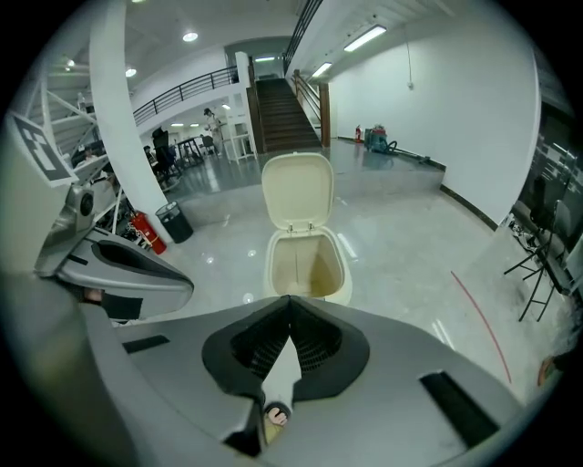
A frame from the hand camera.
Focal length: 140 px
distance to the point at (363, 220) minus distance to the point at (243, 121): -23.5 in.
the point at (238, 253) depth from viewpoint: 36.0 in.
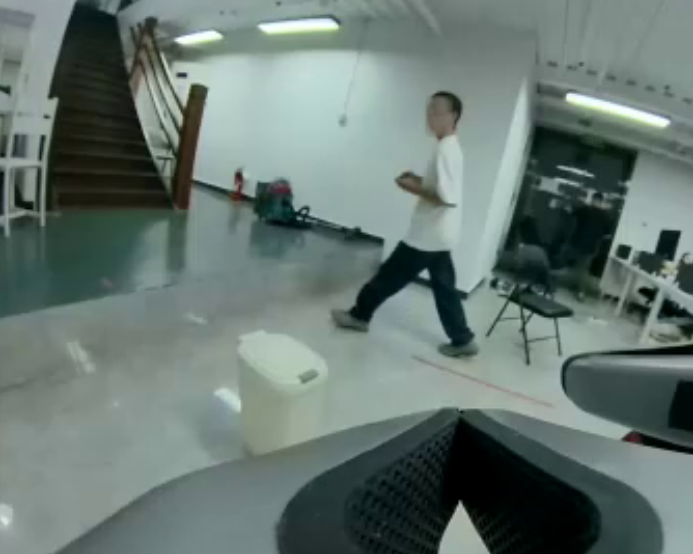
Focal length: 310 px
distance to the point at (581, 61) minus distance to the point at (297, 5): -35.6 in.
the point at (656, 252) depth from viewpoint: 95.8 in.
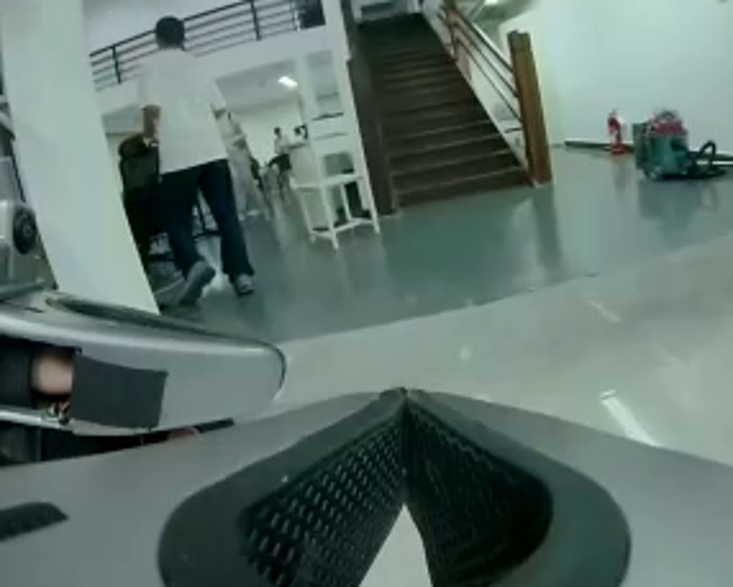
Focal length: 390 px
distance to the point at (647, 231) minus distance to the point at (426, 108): -87.4 in.
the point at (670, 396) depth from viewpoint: 40.5 in.
